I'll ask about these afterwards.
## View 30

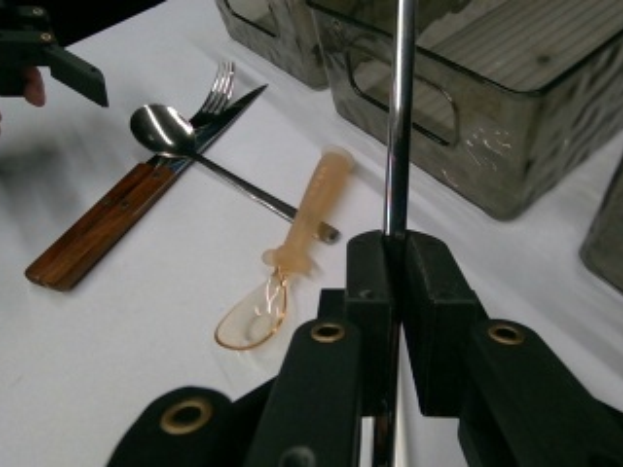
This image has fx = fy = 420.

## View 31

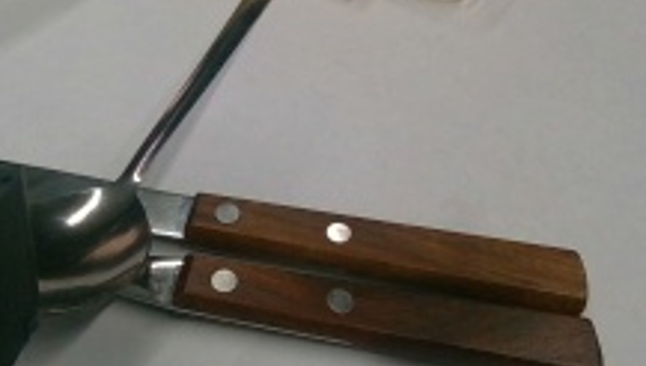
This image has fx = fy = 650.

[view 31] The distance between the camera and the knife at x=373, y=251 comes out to 0.157 m.
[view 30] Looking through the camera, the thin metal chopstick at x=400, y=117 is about 0.096 m away.
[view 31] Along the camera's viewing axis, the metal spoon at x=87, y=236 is 0.134 m out.
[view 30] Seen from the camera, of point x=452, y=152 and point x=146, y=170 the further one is point x=146, y=170.
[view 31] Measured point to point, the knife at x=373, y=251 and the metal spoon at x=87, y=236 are 0.066 m apart.
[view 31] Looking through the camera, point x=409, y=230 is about 0.162 m away.
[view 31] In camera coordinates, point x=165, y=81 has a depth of 0.196 m.
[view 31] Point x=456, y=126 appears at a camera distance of 0.205 m.
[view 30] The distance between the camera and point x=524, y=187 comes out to 0.190 m.
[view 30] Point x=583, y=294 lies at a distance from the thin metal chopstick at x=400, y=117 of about 0.131 m.
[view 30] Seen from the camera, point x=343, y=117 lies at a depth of 0.287 m.
